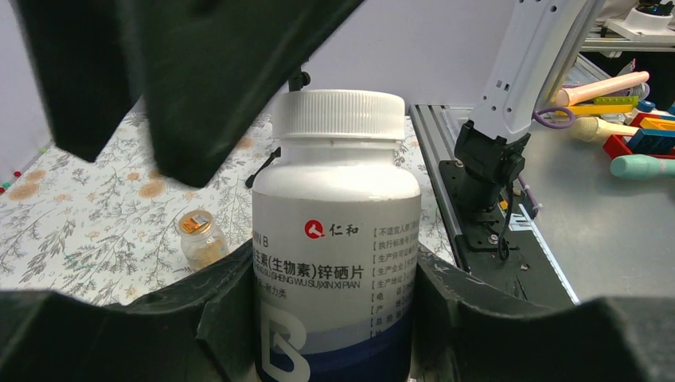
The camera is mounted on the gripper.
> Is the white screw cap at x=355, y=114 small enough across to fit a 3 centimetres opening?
yes
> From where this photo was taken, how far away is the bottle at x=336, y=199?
8.2 centimetres or so.
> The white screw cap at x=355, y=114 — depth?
About 8.7 centimetres from the camera.
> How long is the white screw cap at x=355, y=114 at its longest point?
I make the white screw cap at x=355, y=114 about 3.7 centimetres.
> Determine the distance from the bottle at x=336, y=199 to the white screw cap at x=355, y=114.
2.2 centimetres or so.
